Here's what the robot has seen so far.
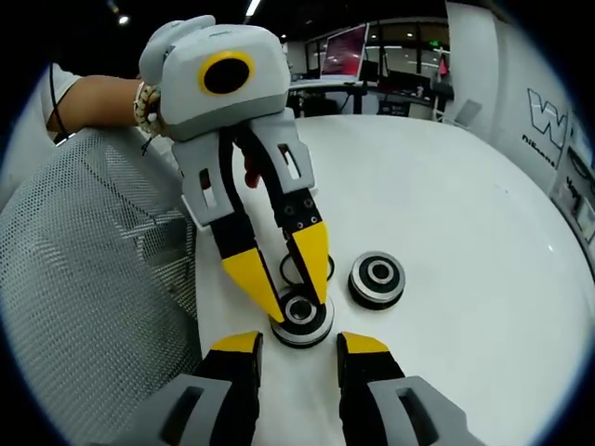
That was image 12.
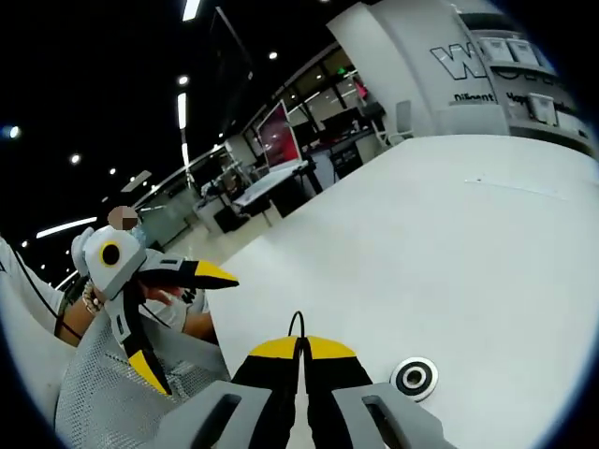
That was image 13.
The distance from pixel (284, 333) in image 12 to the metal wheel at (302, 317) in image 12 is 16 mm.
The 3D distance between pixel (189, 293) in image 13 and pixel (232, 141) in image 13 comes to 4850 mm.
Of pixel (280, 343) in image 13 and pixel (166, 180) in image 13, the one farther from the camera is pixel (166, 180) in image 13.
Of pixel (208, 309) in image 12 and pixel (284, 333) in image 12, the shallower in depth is pixel (284, 333) in image 12.
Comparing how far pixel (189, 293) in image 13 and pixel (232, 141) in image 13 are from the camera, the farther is pixel (232, 141) in image 13.
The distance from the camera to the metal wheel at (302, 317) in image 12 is 117 mm.
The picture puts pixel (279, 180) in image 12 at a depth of 114 mm.
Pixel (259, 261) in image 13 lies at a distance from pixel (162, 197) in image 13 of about 5109 mm.
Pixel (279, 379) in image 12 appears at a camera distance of 102 mm.
